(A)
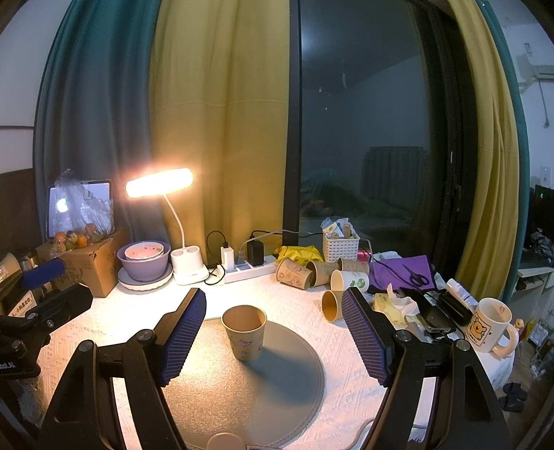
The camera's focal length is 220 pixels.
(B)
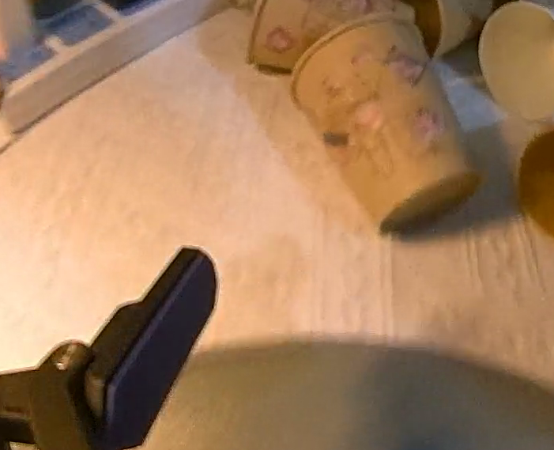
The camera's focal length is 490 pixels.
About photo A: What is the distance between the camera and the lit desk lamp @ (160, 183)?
roughly 441 mm
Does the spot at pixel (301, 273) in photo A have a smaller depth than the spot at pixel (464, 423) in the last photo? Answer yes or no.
no
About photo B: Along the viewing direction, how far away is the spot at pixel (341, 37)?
roughly 206 mm
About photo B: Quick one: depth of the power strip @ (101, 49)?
roughly 262 mm
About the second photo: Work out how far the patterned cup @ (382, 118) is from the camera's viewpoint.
roughly 193 mm
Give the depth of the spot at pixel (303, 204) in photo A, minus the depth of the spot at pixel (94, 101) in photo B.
525 mm
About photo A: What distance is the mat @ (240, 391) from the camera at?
roughly 271 mm
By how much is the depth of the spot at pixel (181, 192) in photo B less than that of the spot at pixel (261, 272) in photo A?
418 mm
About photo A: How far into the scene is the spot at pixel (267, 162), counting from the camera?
roughly 591 mm
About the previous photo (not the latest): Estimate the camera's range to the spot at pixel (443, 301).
roughly 415 mm
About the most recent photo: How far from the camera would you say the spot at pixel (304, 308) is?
roughly 206 mm
